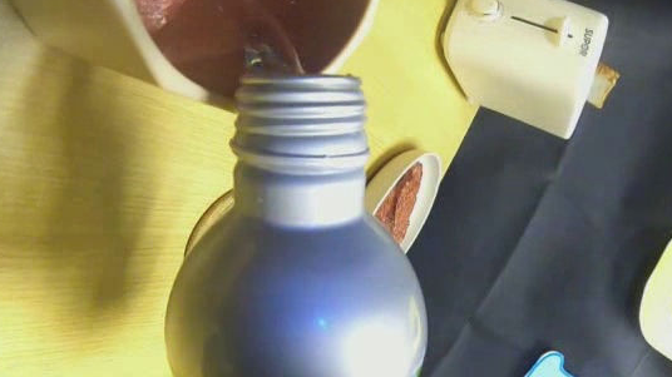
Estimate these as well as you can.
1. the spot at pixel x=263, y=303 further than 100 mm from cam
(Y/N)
N
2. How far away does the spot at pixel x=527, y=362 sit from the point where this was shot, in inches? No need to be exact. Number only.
25
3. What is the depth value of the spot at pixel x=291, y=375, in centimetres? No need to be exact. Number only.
7
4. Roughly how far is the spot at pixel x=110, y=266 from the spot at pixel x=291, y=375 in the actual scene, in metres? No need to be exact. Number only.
0.24
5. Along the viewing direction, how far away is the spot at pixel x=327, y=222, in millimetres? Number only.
83
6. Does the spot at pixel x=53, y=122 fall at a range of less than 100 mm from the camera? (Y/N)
N
